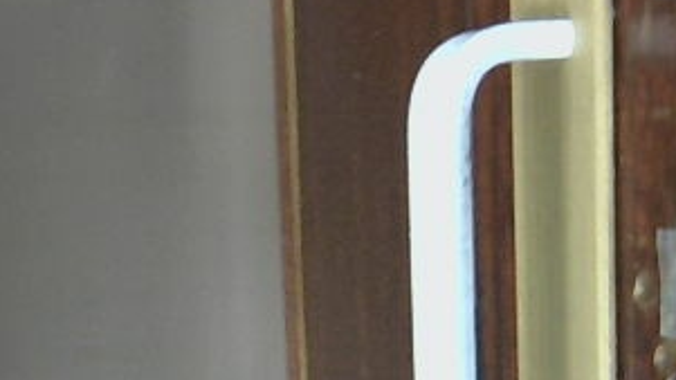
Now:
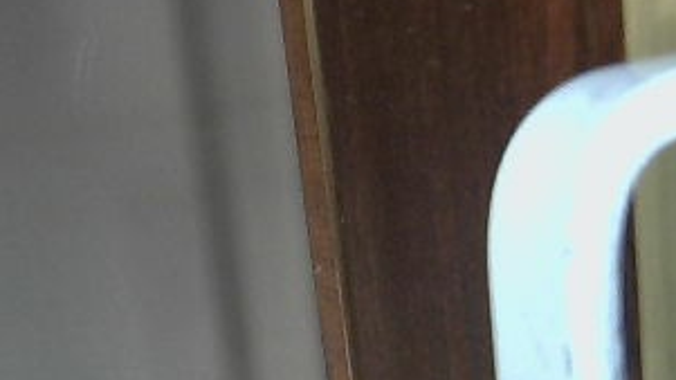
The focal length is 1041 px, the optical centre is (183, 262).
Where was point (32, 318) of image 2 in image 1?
[56, 249]
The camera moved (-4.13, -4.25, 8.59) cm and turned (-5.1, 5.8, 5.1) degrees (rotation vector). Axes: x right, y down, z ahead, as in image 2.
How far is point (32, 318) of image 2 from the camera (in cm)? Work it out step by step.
Same point in image 1: (56, 249)
Lens distortion: small
Without the rotation = (56, 249) rotated by (5.1, -5.8, -5.1) degrees = (-58, 171)
Disparity in y = 171 - 318 = -147 px
Pixels from centre = 171 - 262 = -91 px
Depth = (focal length * move down - pixels from centre * move ahead) / disparity = (1041 * (-4.25) - (-91) * 8.59) / (-147) = (-4424.25 - (-781.69)) / (-147) = -3642.56 / (-147) = 24.8 cm
